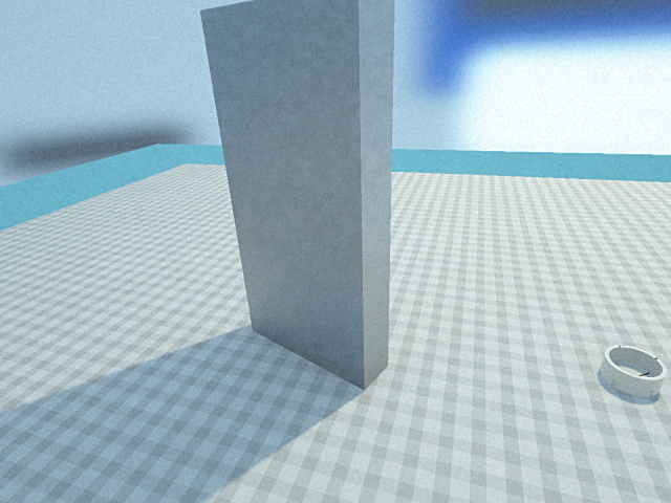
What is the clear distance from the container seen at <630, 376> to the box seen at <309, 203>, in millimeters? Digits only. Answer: 147
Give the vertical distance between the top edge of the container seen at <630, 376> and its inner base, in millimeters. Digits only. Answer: 12
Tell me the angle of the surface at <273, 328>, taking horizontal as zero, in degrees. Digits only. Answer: 90
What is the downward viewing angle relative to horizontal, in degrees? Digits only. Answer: 26
